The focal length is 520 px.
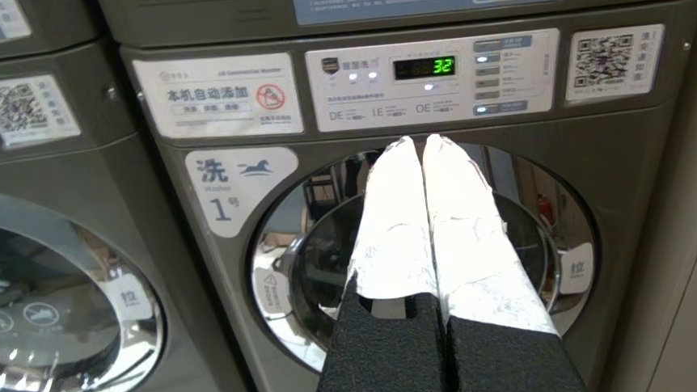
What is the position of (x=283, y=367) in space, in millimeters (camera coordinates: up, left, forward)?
(-307, 116, 964)

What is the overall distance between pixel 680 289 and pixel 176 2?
82.2 cm

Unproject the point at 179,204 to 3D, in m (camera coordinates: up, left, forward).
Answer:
(-0.013, 0.259, 0.823)

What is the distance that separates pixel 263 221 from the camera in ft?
2.456

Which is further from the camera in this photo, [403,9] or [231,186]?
[231,186]

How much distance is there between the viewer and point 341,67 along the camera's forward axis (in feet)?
1.932

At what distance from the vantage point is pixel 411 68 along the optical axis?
58.5 cm

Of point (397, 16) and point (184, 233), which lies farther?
point (184, 233)

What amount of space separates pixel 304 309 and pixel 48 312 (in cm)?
43.0

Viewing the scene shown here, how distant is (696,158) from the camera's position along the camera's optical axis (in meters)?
0.686

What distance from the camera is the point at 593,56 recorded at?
581mm

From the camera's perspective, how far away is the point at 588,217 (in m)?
0.744

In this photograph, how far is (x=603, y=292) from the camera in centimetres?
84.3

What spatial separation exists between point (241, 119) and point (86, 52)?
20.5cm

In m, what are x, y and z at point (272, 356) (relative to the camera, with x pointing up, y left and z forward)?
(-0.281, 0.133, 0.947)

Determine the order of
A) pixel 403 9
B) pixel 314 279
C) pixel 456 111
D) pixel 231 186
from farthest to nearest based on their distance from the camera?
1. pixel 314 279
2. pixel 231 186
3. pixel 456 111
4. pixel 403 9

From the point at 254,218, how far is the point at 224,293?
7.49 inches

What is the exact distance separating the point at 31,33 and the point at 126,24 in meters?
0.120

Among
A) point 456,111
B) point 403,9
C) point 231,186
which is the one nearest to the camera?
point 403,9

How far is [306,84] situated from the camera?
606mm

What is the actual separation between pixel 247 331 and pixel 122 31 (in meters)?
0.534

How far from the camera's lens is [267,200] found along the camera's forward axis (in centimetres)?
72.3

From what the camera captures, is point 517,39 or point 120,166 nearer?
point 517,39
